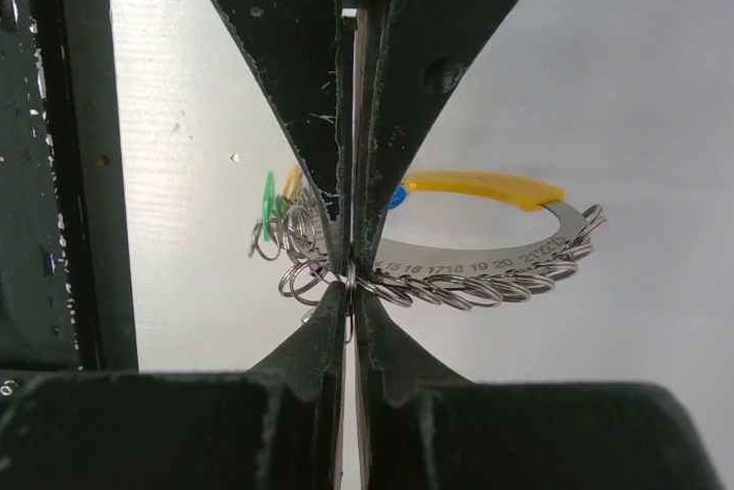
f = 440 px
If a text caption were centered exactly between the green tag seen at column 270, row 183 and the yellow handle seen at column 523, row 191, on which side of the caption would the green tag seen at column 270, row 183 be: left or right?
left
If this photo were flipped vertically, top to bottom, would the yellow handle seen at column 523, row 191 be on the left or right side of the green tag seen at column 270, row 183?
right
